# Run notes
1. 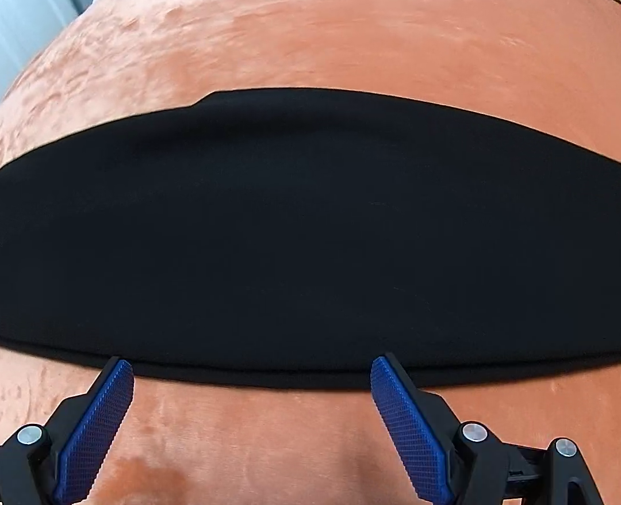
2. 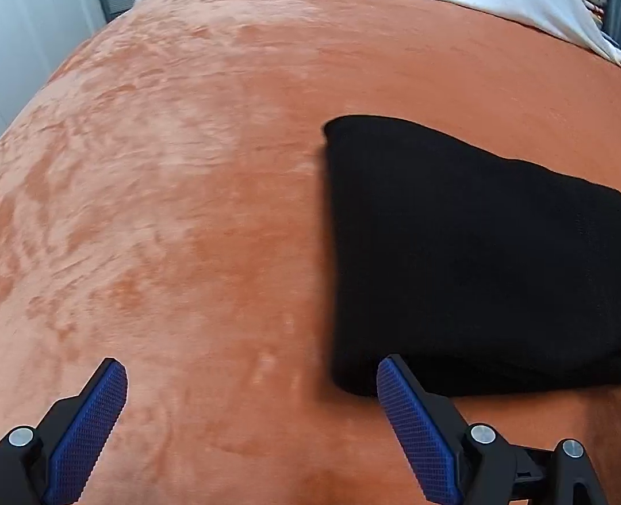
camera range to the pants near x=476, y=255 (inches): 7.6
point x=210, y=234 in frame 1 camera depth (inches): 7.9
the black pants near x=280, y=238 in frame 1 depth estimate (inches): 7.7
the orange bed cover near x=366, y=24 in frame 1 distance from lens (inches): 13.9
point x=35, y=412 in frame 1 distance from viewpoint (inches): 6.1
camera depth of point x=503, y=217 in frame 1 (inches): 7.8
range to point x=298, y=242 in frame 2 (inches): 10.0
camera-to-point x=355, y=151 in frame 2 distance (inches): 10.1
